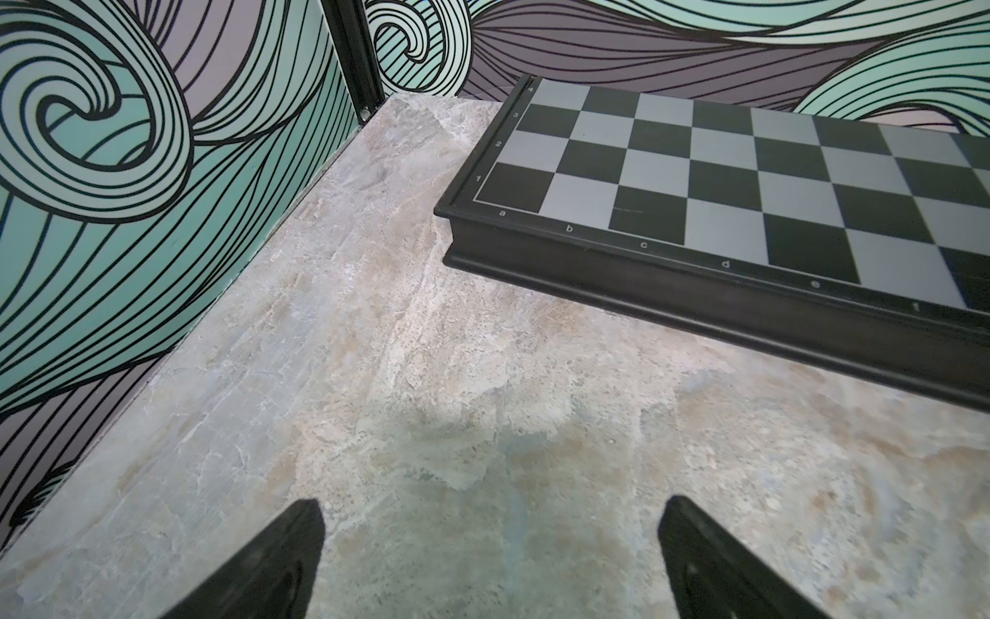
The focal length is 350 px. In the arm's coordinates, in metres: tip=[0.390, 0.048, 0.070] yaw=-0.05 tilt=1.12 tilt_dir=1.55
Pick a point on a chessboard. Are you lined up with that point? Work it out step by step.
Chessboard: pixel (795, 235)
Where the gripper would land, going straight down: (497, 543)
Error right in the picture ~ 0.163 m
Error up in the picture ~ 0.126 m
Picture right, in the arm's axes = (cos(yaw), sin(yaw)) = (cos(-0.05), sin(-0.05)) = (0.999, -0.050)
Picture up, in the arm's axes = (-sin(yaw), cos(yaw)) = (0.050, 0.999)
Move = error right * picture right + error up * picture up = 0.163 * (0.999, -0.050) + 0.126 * (0.050, 0.999) = (0.169, 0.118) m
Target = tip + move = (0.390, 0.048) + (0.169, 0.118) = (0.559, 0.166) m
Length of the move = sqrt(0.169**2 + 0.118**2) = 0.206 m
Lined up (within 0.02 m)? 0.206 >= 0.02, so no
